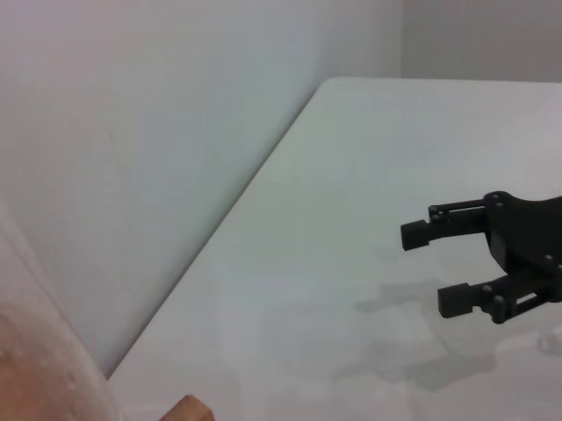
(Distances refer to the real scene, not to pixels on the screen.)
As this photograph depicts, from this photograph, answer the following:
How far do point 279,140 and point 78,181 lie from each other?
0.326 metres

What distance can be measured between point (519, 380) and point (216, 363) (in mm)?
205

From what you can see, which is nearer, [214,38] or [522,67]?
[214,38]

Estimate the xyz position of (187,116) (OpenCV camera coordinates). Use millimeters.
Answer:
(-74, -82, 452)

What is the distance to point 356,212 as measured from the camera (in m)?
0.508

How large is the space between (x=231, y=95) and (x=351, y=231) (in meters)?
0.174

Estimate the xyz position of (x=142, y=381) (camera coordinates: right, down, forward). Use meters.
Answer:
(-0.094, 0.121, 0.384)

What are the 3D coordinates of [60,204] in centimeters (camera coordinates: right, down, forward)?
(-13.5, -0.5, 33.9)

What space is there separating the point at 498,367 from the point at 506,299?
100mm

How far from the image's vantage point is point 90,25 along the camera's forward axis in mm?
335

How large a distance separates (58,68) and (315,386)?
10.23 inches

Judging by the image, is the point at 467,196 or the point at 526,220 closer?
the point at 526,220

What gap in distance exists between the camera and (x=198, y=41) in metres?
0.448

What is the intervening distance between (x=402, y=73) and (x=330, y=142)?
2.030ft

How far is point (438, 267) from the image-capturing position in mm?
438

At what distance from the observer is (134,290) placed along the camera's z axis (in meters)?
0.423

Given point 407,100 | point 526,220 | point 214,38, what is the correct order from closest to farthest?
point 526,220 < point 214,38 < point 407,100

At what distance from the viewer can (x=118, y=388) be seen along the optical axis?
382 millimetres

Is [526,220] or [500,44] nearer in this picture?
[526,220]

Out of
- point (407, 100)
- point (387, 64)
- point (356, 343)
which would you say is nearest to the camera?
point (356, 343)

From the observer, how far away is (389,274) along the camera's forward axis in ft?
1.438

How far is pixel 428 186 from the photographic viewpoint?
0.527 m

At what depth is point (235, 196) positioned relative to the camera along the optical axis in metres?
0.555
